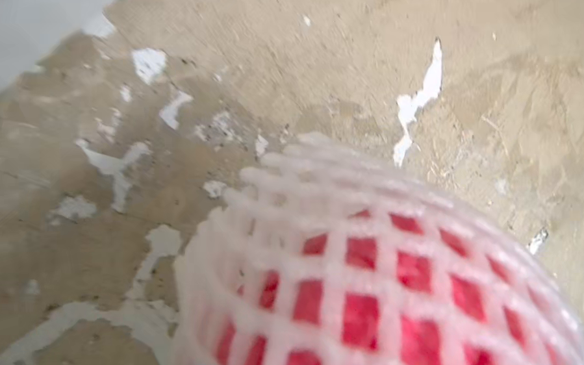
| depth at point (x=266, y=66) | 21 centimeters. |
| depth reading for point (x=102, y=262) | 19 centimeters. |
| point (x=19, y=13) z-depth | 16 centimeters. |
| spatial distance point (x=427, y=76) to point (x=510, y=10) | 7 centimeters. |
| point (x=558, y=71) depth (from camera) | 23 centimeters. |
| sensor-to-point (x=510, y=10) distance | 24 centimeters. |
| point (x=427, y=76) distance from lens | 22 centimeters. |
